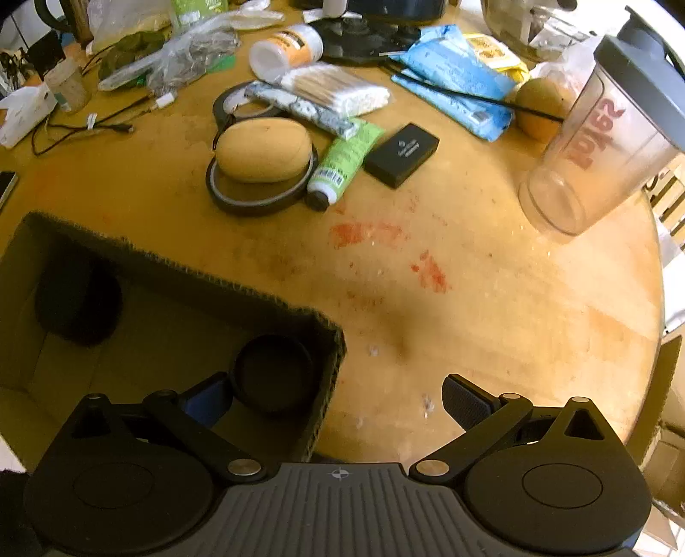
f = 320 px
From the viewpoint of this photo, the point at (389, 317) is 20.0 cm away.
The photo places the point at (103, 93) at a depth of 27.4 cm.
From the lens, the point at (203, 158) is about 23.5 cm away.
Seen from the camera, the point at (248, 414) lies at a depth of 18.4 cm.
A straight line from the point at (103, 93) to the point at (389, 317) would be 45.6 cm long.
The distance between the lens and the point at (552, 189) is 19.5 cm.
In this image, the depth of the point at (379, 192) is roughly 22.6 cm.
